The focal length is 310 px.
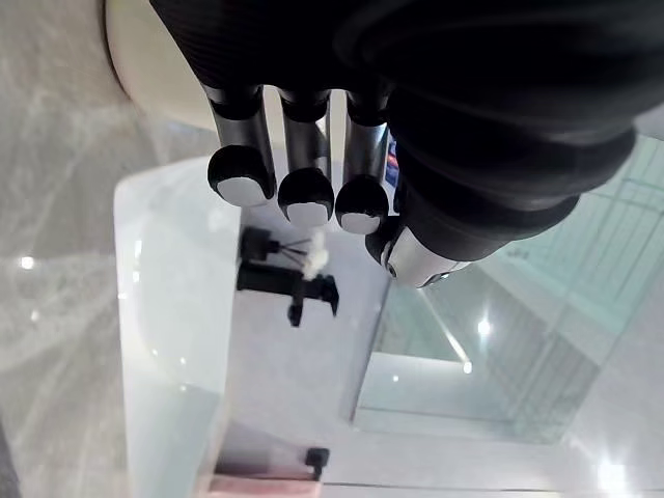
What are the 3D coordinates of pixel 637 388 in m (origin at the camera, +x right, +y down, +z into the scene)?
(0.884, 0.394, 0.943)

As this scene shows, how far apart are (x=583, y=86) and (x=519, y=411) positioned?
1081mm

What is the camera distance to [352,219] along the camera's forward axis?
10.6 cm

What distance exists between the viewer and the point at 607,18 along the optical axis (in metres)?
0.04

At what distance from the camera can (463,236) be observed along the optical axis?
7.0 cm

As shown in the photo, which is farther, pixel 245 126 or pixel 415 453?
pixel 415 453

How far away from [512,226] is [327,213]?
62 millimetres

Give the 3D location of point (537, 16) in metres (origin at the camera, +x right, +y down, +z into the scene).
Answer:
(0.024, -0.030, 0.039)

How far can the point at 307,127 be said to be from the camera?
0.333 feet

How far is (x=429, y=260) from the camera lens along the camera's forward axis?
0.09 metres

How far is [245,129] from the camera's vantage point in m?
0.10

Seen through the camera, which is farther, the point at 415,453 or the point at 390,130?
the point at 415,453

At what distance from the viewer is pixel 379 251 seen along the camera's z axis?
0.11m

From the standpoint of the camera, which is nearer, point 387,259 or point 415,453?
point 387,259

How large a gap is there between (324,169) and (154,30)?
0.10 metres

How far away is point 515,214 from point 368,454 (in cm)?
95.6

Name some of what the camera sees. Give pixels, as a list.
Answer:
- cup (145, 73)

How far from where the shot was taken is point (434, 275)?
0.10 meters
